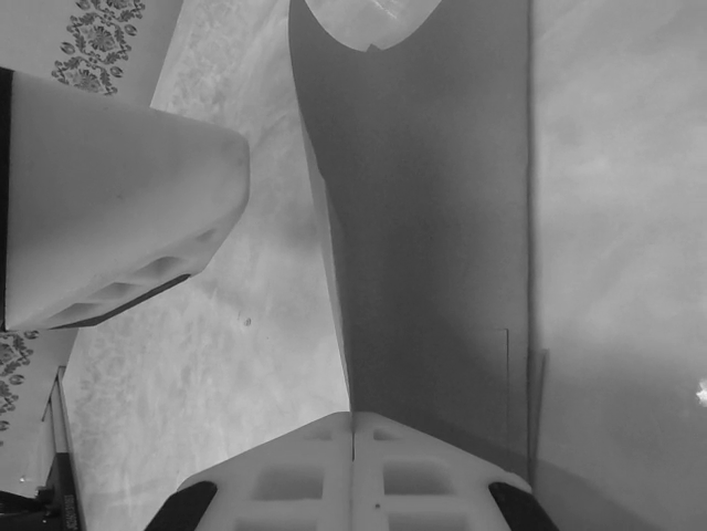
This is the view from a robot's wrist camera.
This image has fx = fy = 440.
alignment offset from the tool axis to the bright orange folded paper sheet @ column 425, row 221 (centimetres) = right 1.8 and up 3.4
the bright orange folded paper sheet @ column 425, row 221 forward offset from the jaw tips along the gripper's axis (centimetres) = 3.9
